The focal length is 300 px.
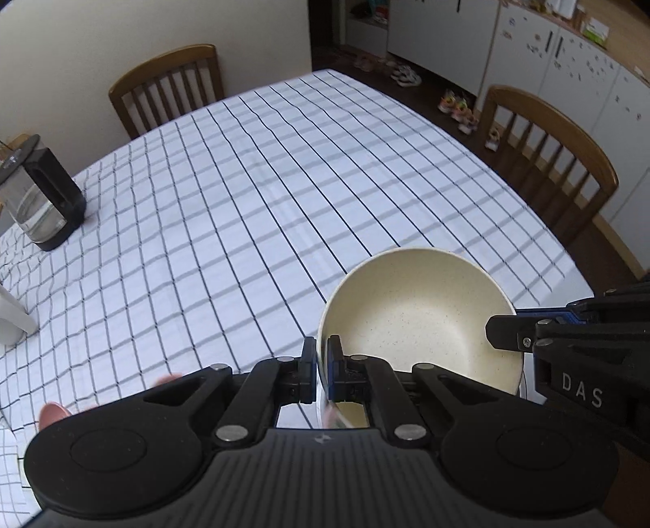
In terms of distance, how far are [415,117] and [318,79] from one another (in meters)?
0.26

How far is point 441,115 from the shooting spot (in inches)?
72.27

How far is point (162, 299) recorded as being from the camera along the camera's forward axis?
33.7 cm

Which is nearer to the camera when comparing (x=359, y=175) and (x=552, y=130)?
(x=359, y=175)

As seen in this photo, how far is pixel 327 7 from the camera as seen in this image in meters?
2.19

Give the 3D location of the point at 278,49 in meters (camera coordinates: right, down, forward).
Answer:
(-0.193, -0.974, 1.077)

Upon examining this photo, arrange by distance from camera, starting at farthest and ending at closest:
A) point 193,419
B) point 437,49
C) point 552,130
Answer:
1. point 437,49
2. point 552,130
3. point 193,419

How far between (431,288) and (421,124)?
46.1 cm

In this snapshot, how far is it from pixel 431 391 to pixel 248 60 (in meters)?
1.39

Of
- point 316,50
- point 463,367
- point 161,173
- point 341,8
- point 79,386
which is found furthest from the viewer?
point 316,50

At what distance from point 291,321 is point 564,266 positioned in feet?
1.28

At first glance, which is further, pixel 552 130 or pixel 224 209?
pixel 552 130

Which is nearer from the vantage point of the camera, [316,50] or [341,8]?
[341,8]

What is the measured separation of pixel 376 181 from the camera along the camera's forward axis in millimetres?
427

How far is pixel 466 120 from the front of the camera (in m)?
1.69

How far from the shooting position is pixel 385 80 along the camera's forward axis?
6.969ft

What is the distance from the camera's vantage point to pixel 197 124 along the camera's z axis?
539 millimetres

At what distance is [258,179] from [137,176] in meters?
0.25

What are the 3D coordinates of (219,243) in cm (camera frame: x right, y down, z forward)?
(-13.2, -3.5, 37.8)

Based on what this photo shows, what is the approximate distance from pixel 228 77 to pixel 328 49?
2.12 metres

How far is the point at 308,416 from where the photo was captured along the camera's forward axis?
26.8cm

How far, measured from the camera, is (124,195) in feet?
1.44

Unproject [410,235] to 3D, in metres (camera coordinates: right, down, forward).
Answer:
(0.112, -0.044, 0.375)
